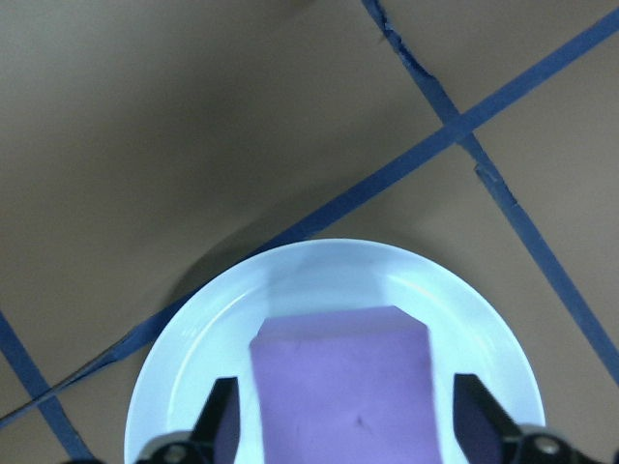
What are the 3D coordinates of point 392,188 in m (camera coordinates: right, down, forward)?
(0.040, -0.021, 0.226)

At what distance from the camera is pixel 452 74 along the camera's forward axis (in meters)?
0.228

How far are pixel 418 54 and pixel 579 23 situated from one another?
3.46 inches

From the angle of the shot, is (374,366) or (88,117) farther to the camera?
(88,117)

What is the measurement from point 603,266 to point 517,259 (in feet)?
0.148

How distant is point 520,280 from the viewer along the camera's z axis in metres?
0.230

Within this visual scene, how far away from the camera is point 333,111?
0.226 metres

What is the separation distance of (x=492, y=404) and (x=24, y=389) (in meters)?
0.220

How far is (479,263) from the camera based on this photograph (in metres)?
0.230

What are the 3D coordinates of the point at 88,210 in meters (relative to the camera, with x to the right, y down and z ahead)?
(-0.112, -0.010, 0.222)

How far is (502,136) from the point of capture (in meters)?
0.228

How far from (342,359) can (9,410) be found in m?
0.177

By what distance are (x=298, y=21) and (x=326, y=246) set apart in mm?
114

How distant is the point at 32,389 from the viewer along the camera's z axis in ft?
0.737

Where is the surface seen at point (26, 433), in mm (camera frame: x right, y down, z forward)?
(-142, 100, 220)

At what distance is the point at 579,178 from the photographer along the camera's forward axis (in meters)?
0.232

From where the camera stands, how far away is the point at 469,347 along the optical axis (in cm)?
22.2

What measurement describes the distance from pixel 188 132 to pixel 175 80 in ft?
0.088

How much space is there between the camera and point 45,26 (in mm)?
222

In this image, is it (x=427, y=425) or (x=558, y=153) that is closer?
(x=427, y=425)
